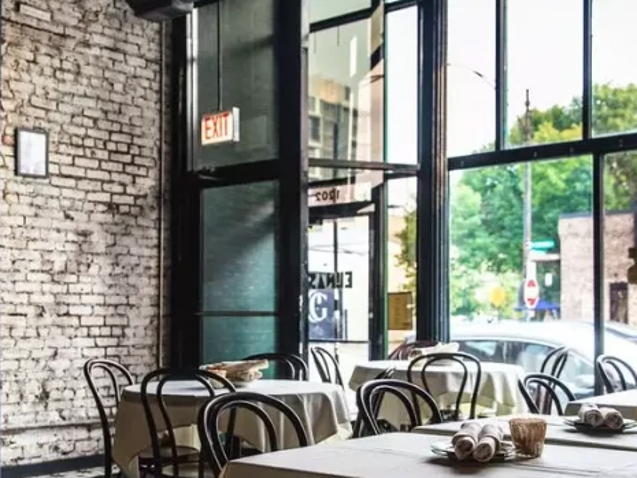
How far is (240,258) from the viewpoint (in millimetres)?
7925

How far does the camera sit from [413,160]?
7.98m

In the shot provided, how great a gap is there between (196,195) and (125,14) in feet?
5.28

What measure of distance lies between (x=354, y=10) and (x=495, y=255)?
2.45 m

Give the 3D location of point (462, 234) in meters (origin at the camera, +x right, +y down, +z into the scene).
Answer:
(1.22, -0.02, 7.95)

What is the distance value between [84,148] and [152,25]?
1.37 meters

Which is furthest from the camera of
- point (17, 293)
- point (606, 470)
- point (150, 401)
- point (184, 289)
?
point (184, 289)

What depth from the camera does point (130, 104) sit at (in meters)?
7.69

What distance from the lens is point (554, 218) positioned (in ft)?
24.5

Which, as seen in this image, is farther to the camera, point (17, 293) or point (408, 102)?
point (408, 102)

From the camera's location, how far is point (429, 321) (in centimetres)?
774

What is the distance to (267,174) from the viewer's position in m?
7.79

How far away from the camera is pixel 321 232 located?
781 centimetres

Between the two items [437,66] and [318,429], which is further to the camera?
[437,66]

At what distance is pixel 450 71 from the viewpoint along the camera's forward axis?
799cm

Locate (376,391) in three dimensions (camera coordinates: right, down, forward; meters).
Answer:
(0.22, 0.60, 3.56)

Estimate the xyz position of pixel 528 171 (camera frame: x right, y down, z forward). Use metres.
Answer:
(1.68, -0.53, 7.61)

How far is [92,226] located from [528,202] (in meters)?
3.54

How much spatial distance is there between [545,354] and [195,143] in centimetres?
343

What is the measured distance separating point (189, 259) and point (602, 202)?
3370 millimetres

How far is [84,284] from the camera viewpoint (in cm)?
714

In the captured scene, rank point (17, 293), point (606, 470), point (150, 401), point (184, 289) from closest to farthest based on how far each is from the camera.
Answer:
point (606, 470) → point (150, 401) → point (17, 293) → point (184, 289)

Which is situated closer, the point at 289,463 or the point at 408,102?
the point at 289,463
